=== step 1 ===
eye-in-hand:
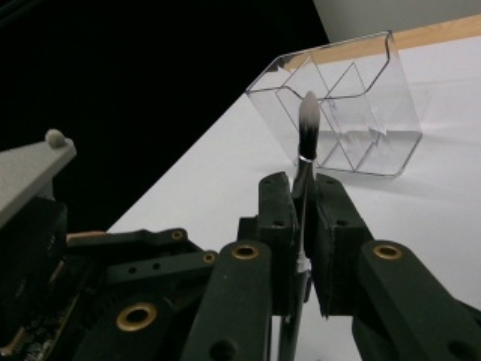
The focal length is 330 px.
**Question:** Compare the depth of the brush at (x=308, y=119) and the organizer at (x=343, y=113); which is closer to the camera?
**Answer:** the brush

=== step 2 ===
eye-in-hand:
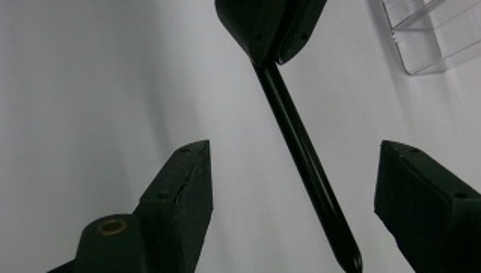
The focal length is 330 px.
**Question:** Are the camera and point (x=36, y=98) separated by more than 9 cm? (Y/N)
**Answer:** Y

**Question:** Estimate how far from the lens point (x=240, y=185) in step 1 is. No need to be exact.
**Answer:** 39 cm

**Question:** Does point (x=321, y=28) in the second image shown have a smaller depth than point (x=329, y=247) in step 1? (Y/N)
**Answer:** N

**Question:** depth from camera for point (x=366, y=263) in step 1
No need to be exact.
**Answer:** 7 cm

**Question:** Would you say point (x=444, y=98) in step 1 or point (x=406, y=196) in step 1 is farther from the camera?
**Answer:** point (x=444, y=98) in step 1

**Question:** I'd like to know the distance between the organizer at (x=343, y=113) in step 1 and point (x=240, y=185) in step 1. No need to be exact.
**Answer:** 18 cm

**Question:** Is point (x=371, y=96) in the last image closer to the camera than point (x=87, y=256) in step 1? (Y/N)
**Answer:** N

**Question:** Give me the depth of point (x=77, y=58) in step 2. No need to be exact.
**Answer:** 18 cm

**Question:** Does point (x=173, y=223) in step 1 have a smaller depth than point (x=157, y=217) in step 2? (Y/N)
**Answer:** N

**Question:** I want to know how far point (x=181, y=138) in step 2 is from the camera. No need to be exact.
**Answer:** 19 cm

